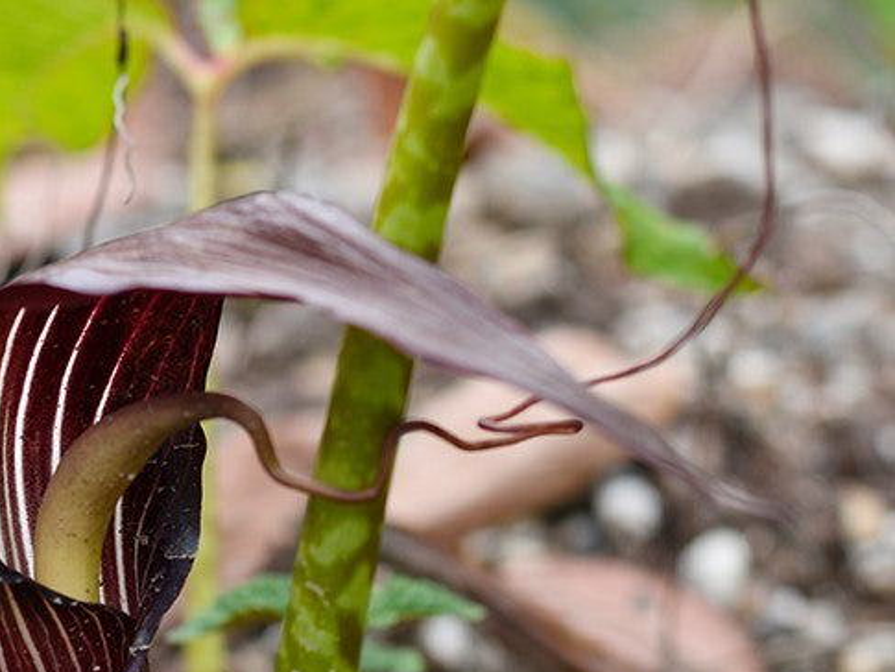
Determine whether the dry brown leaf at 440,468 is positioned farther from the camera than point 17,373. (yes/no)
yes
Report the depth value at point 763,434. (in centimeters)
61.2 centimeters
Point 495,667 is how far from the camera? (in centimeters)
53.3 centimeters
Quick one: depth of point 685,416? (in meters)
0.615 meters
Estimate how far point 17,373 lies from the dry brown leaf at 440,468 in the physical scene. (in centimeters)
27.0 centimeters
